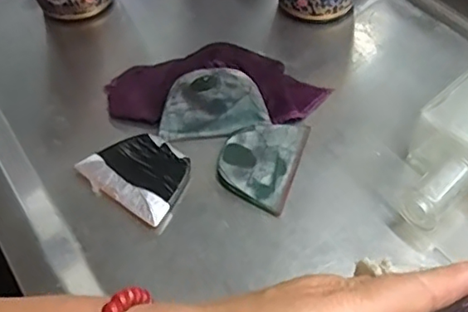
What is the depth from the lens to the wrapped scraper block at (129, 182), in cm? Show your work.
Opposite edges: (76, 163), (166, 217)
Real size across the view ≈ 7.9 cm
Apparent size = √((166 − 76)² + (217 − 163)²) = 105 px
Focal length ≈ 570 px
Distance = focal length × real size ÷ apparent size = 570 × 7.9 ÷ 105 = 42.9 cm
